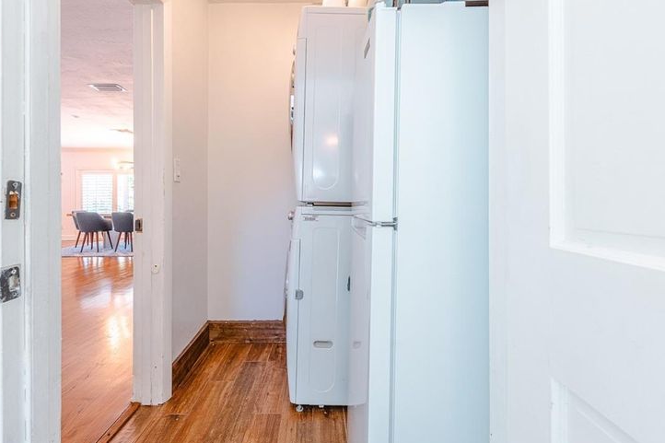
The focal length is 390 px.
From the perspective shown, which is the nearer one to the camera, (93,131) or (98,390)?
(98,390)

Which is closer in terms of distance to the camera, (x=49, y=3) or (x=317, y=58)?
(x=49, y=3)

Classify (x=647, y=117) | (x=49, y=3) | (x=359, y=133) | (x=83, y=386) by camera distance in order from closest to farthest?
(x=647, y=117)
(x=49, y=3)
(x=359, y=133)
(x=83, y=386)

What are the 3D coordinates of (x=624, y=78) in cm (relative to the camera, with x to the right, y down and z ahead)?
(28, -14, 40)

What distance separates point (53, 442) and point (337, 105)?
1537 mm

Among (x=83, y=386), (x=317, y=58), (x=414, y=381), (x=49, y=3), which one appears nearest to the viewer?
(x=49, y=3)

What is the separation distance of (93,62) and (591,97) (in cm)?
456

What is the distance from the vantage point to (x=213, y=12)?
8.35 feet

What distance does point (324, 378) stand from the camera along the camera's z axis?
76.1 inches

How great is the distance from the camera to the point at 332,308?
189cm

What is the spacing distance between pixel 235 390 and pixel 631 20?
218cm

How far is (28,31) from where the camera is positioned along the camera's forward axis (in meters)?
0.58

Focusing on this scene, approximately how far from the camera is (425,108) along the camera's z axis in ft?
3.18

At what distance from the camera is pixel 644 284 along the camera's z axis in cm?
39

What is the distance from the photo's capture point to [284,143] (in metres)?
2.71

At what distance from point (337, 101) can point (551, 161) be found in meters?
1.39

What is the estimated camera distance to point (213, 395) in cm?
204

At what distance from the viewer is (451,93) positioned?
968 millimetres

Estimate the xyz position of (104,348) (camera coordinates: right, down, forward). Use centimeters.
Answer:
(-157, 86, 260)

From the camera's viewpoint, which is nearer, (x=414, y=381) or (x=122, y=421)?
(x=414, y=381)

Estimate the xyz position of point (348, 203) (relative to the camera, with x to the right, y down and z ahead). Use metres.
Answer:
(0.06, -0.10, 1.83)

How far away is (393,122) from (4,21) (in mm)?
802

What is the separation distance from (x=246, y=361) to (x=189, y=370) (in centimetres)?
36
